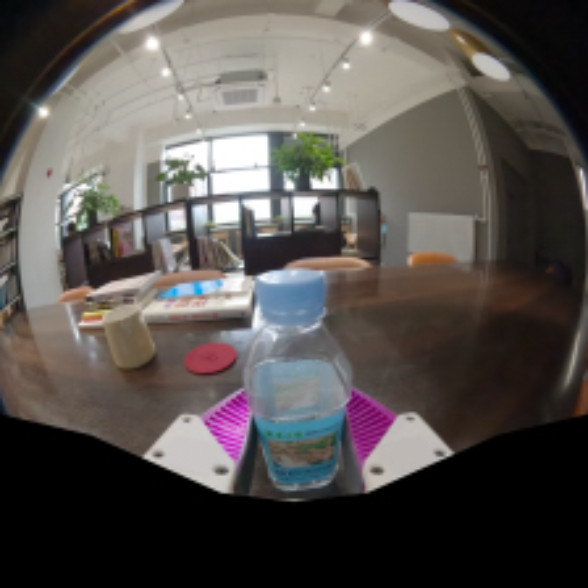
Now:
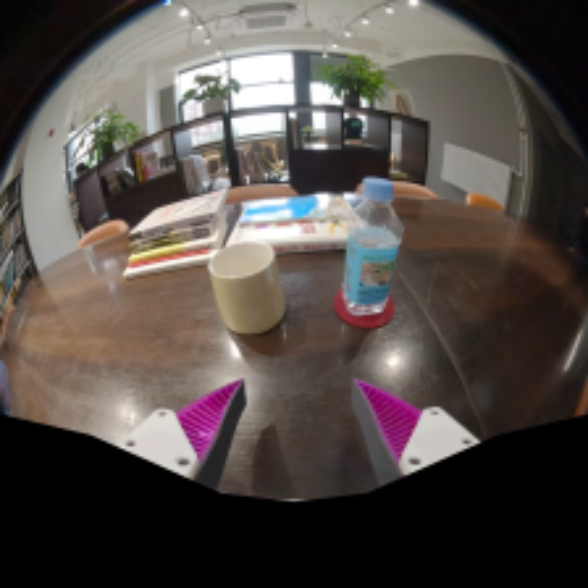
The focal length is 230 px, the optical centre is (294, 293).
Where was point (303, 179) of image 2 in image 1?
[254, 266]
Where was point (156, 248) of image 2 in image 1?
[100, 309]
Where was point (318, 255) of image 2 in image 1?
[204, 323]
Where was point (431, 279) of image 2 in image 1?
hidden
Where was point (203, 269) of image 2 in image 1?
hidden
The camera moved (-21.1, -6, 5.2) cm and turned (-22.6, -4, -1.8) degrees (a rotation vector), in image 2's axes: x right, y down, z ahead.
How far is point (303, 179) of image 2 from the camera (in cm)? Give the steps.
Match in image 1: (254, 266)
Lens distortion: too large to triangulate
Depth ≈ 139.5 cm
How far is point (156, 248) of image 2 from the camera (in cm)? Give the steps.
Match in image 1: (100, 309)
Lens distortion: too large to triangulate
Depth ≈ 43.6 cm
